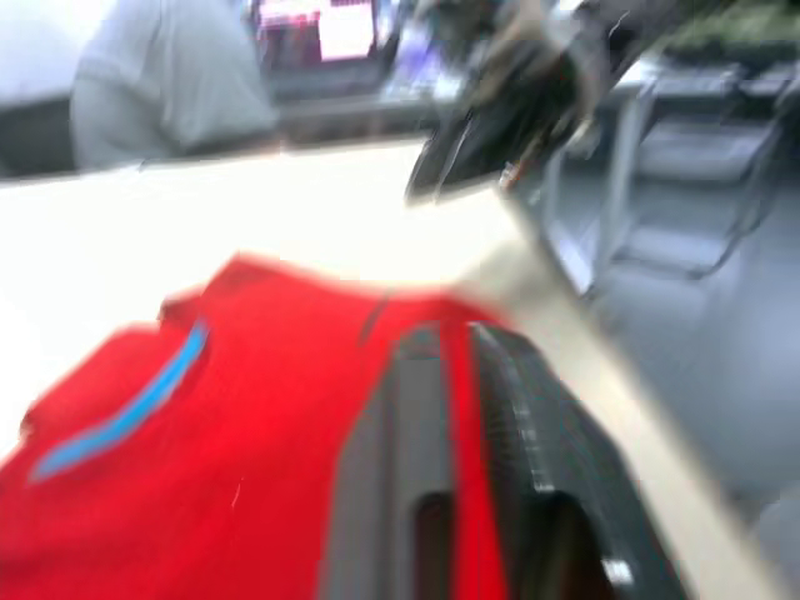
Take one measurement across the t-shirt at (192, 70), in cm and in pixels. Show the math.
Physical size: about 31.2 cm
Edge pixels: (74, 90), (258, 60)
Size in the image = sqrt((258 - 74)^2 + (90 - 60)^2) = 186 px
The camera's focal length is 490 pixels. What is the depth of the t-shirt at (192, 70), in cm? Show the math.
Distance from the camera = focal length * physical size / size in the image = 490 * 31.2 / 186 = 82.2 cm
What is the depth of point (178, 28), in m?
0.80
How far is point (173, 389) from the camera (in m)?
0.23
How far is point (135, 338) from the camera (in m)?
0.26
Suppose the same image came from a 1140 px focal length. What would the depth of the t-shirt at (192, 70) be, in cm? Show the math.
Distance from the camera = focal length * physical size / size in the image = 1140 * 31.2 / 186 = 191.2 cm
